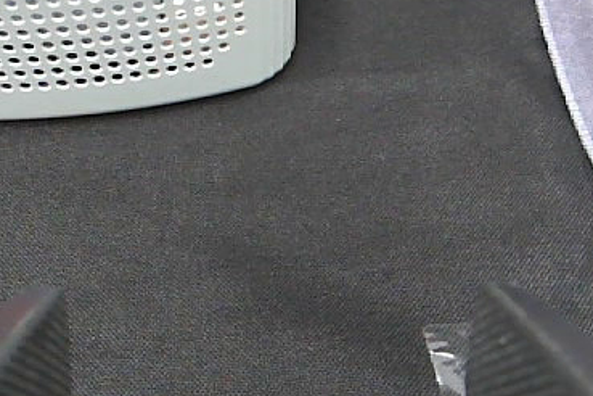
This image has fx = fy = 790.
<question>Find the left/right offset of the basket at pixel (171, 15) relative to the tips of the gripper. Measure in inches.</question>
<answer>1.8 inches to the left to line up with the basket at pixel (171, 15).</answer>
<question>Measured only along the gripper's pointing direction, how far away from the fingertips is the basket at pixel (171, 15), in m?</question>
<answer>Estimated 0.307 metres.</answer>
